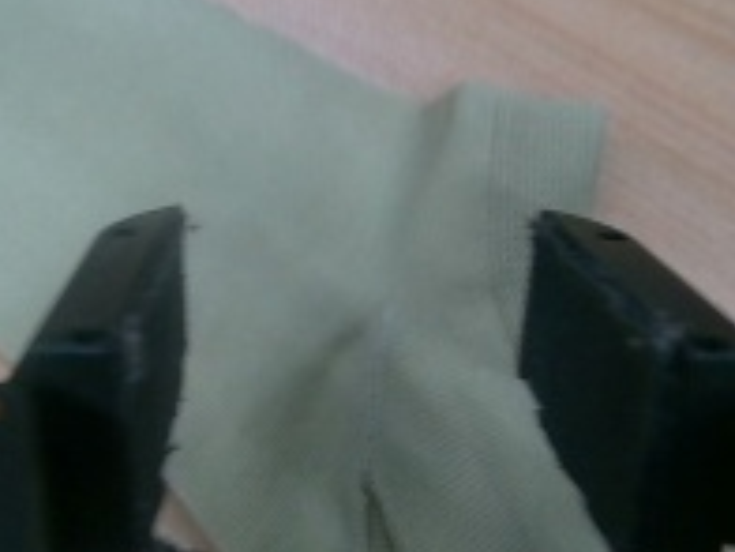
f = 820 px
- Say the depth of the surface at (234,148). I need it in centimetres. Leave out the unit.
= 15
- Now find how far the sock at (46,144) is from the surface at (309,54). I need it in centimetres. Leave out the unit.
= 5
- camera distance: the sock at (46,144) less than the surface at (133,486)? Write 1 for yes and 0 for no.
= 0
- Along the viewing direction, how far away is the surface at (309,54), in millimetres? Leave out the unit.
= 155
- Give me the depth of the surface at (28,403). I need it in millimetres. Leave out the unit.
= 69
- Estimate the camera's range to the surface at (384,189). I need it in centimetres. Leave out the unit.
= 15
